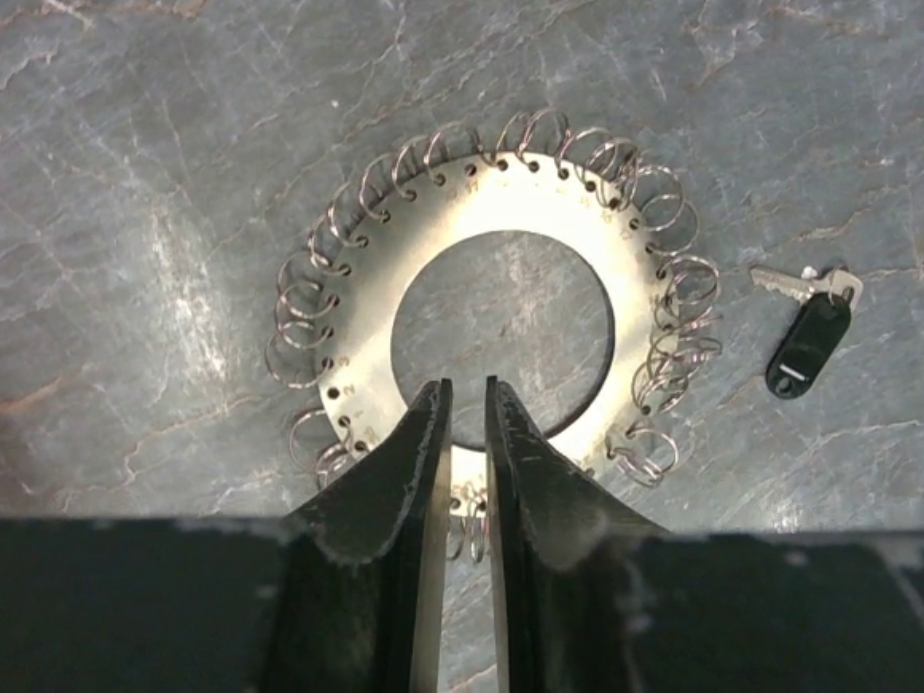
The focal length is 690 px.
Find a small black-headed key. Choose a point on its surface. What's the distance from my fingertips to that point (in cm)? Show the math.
Where the fingertips would meet: at (468, 399), depth ≈ 14.9 cm
Small black-headed key: at (829, 295), depth ≈ 28.2 cm
Ahead = object depth - fingertip depth = 28.2 - 14.9 = 13.3 cm
Right of the fingertips ≈ 14.7 cm
Down from the fingertips ≈ -2.6 cm
Total distance = √(ahead² + right² + down²) = √(13.3² + 14.7² + (-2.6)²) = 20.0 cm
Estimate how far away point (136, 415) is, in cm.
23.7
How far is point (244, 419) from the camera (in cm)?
24.6
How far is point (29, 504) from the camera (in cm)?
23.6
